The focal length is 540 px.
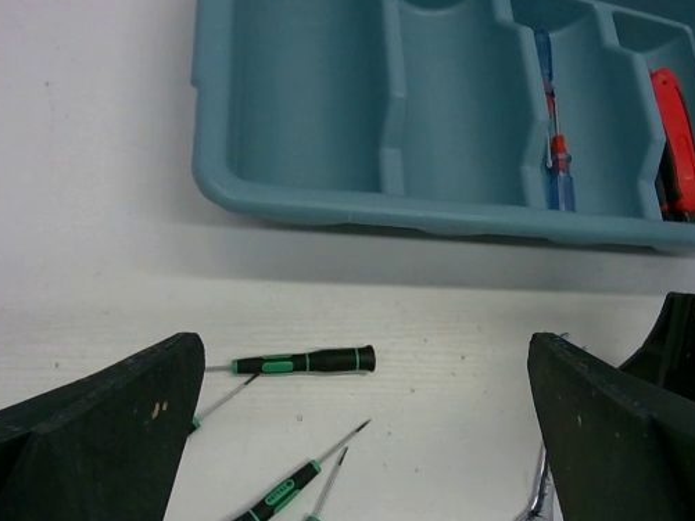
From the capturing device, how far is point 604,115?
0.505m

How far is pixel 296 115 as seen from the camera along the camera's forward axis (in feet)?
1.440

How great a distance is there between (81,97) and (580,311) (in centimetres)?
42.9

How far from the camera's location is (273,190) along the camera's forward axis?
0.317 m

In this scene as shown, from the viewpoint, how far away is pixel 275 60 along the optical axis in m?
0.453

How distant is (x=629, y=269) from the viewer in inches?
19.14

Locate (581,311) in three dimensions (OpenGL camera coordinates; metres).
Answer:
(0.204, -0.044, -0.457)

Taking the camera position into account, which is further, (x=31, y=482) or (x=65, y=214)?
(x=65, y=214)

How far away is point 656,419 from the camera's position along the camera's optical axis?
0.262 feet

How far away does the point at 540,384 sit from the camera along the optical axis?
135mm

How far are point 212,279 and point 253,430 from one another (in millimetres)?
107

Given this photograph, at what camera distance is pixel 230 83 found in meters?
0.340

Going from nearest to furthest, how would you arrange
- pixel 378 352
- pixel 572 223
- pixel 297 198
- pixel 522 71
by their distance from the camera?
1. pixel 297 198
2. pixel 572 223
3. pixel 378 352
4. pixel 522 71

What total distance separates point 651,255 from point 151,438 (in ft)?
1.667

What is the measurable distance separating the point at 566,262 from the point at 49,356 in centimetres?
40.4

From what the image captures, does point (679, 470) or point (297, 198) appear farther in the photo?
point (297, 198)

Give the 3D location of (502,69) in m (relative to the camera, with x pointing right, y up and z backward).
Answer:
(0.135, 0.165, -0.467)

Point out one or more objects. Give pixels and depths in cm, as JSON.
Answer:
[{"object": "teal tray", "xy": [423, 215], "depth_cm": 33.9}]
